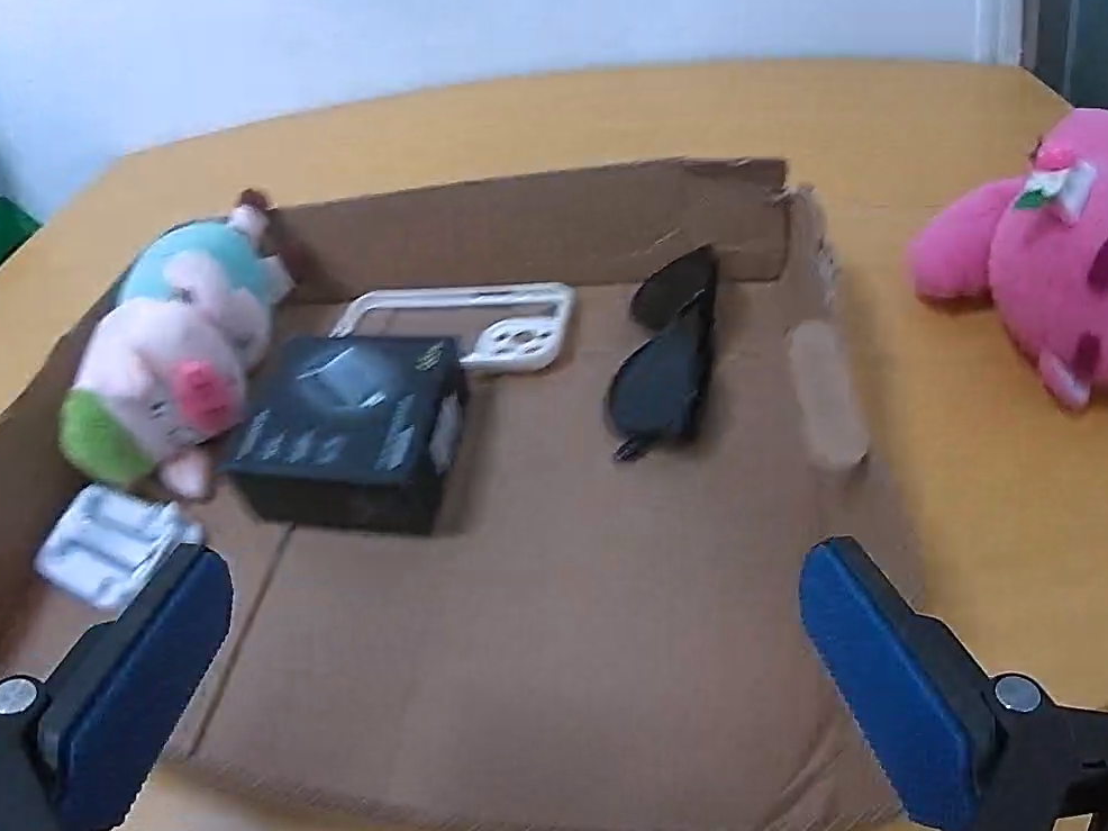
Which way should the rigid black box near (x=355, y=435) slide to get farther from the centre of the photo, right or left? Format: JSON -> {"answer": "left"}
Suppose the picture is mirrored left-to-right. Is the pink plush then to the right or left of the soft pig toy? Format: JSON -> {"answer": "left"}
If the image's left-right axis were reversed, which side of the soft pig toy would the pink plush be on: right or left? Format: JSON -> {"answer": "left"}
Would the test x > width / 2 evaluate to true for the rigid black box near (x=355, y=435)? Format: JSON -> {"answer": "no"}
